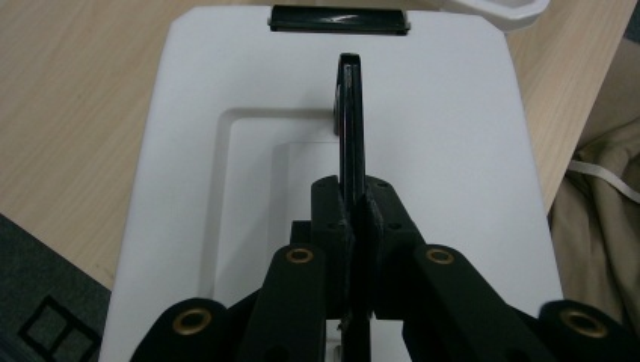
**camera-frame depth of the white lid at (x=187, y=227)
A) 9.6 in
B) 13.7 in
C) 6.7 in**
C) 6.7 in

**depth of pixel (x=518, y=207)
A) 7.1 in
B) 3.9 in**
A) 7.1 in

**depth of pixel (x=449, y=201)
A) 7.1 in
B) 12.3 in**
A) 7.1 in

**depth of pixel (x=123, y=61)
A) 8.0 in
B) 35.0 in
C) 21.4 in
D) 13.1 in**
D) 13.1 in

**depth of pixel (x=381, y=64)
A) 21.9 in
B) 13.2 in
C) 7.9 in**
C) 7.9 in

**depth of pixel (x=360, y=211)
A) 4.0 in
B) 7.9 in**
A) 4.0 in

